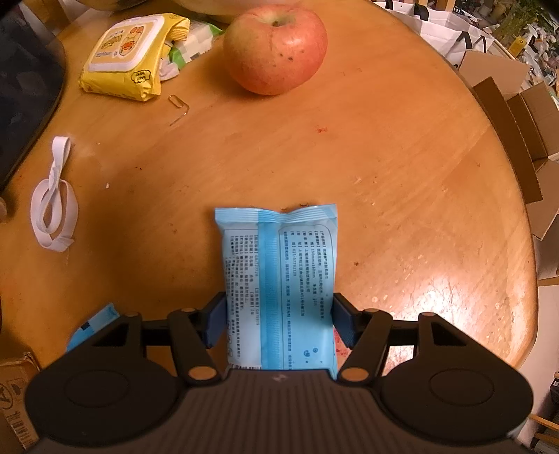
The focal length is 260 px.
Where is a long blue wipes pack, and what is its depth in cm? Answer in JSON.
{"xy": [278, 257], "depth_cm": 13.2}
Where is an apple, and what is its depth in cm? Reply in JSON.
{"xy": [274, 46], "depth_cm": 12.9}
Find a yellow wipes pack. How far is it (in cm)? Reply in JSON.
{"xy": [121, 66], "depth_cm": 15.9}
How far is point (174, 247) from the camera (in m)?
0.174
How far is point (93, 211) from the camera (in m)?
0.179
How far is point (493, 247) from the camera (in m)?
0.172
